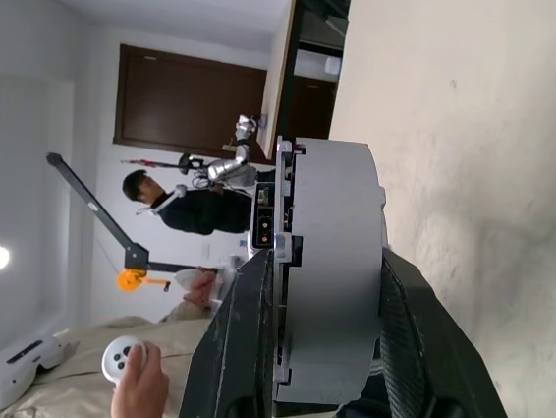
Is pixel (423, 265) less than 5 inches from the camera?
no
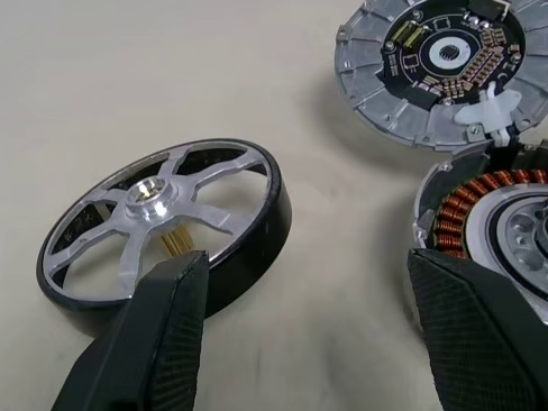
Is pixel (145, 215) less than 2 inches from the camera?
no
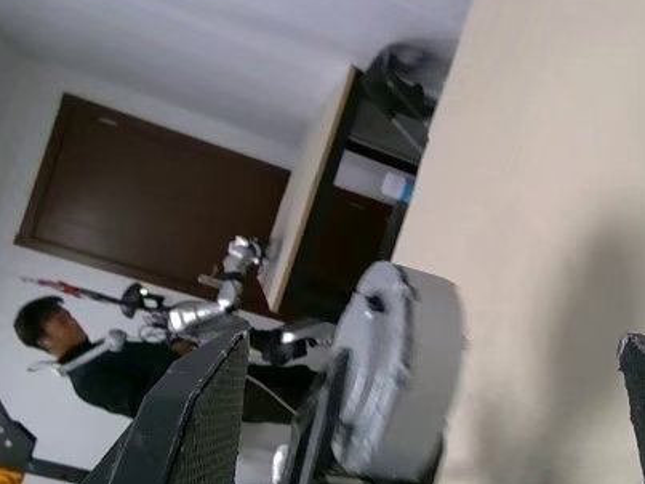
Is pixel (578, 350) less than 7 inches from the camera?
no
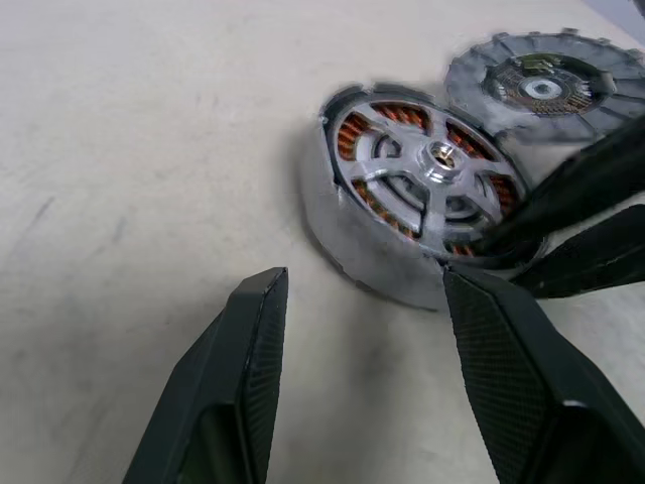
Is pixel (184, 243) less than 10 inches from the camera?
yes
